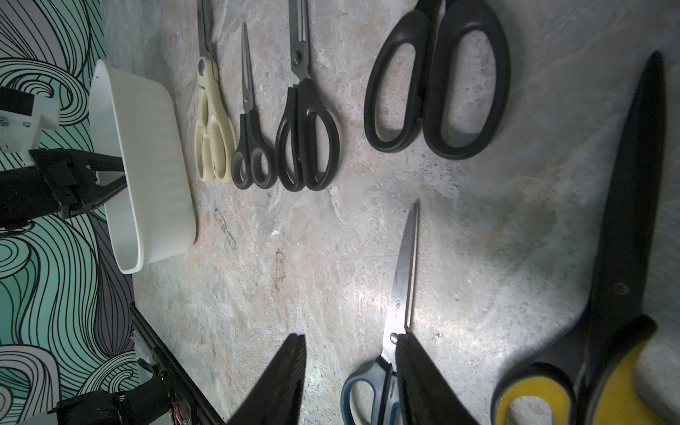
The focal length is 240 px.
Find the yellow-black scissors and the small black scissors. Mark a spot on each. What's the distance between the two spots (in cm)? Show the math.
Yellow-black scissors: pixel (579, 374), depth: about 9.8 cm
Small black scissors: pixel (468, 15), depth: about 10.3 cm
Difference across the image: about 14.9 cm
Depth difference = 10.3 - 9.8 = 0.5 cm
Distance = sqrt(difference across the image^2 + depth difference^2) = sqrt(14.9^2 + 0.5^2) = 14.9 cm
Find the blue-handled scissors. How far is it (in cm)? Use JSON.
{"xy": [376, 372], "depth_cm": 15.9}
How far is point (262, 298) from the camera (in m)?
0.247
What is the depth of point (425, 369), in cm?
7.4
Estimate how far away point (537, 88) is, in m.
0.100
